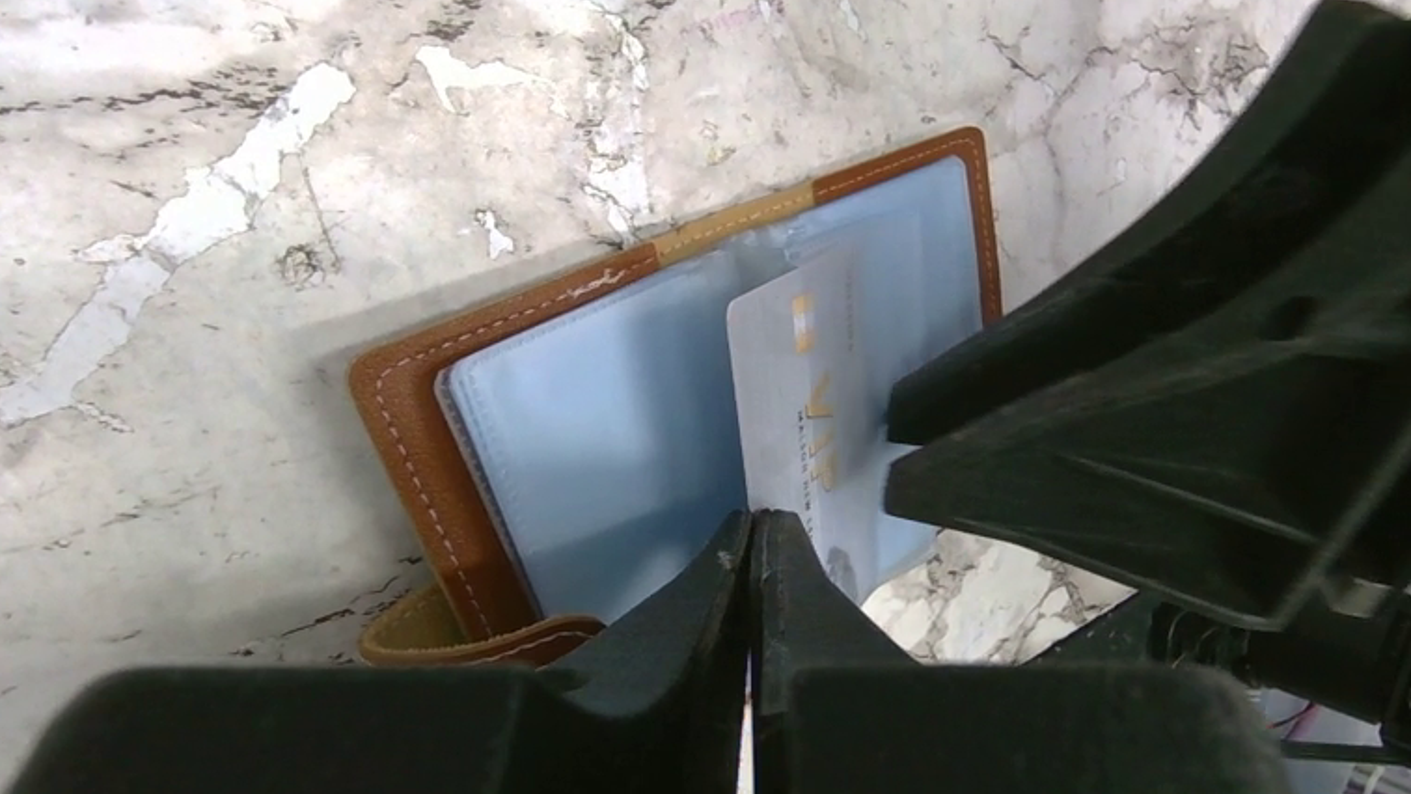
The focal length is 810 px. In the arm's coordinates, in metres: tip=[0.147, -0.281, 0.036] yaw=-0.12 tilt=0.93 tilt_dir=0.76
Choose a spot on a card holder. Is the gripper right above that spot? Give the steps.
Card holder: at (576, 455)
Going straight down, the gripper lands at: (672, 493)
Error right in the picture: about -0.026 m
Error up in the picture: about 0.014 m
Picture right, in the arm's axes = (cos(yaw), sin(yaw)) = (cos(-0.12), sin(-0.12)) = (0.993, -0.120)
Picture up, in the arm's axes = (-sin(yaw), cos(yaw)) = (0.120, 0.993)
Move = error right * picture right + error up * picture up = -0.026 * (0.993, -0.120) + 0.014 * (0.120, 0.993) = (-0.024, 0.017) m
Goal = tip + move = (0.147, -0.281) + (-0.024, 0.017) = (0.123, -0.264) m
Distance to move = sqrt((-0.024)^2 + 0.017^2) = 0.029 m
Lined up (within 0.02 m)? 0.029 >= 0.02, so no
